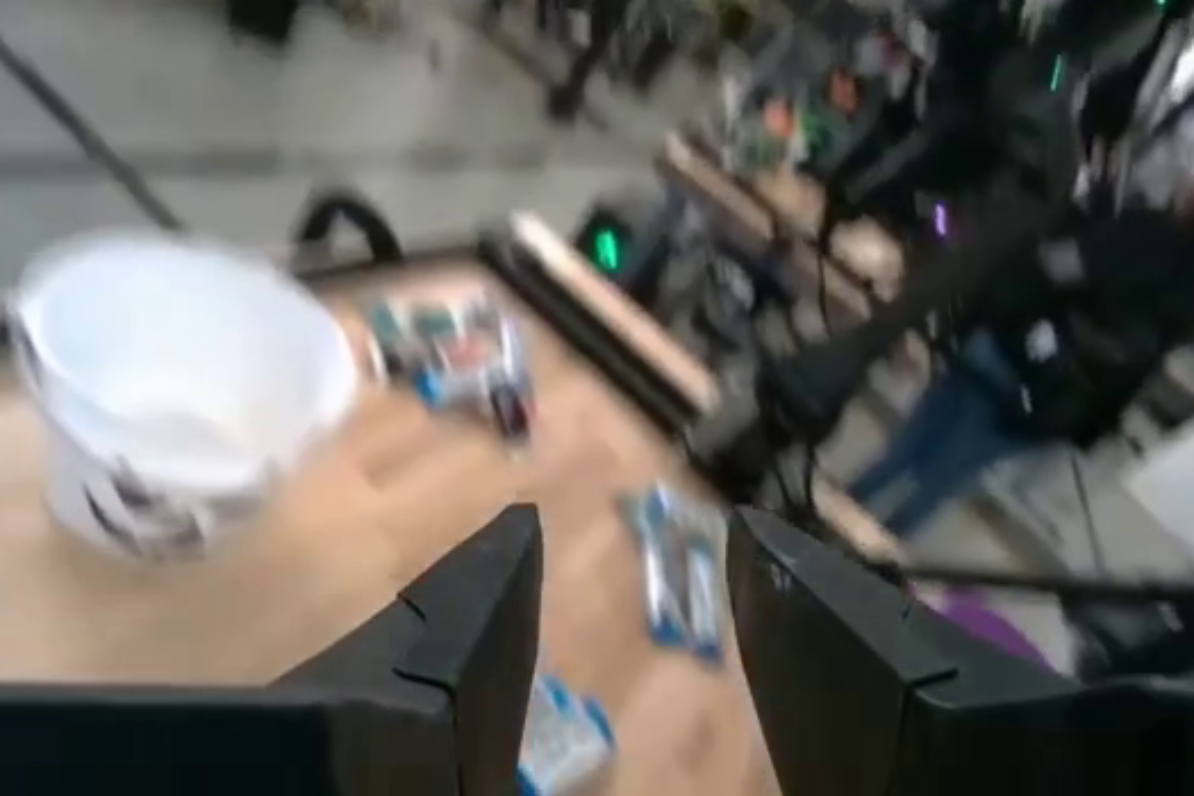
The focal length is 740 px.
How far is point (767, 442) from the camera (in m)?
0.728
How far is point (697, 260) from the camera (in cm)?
310.3
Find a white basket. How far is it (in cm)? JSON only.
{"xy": [173, 410], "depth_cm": 45.5}
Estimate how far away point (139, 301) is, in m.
0.390
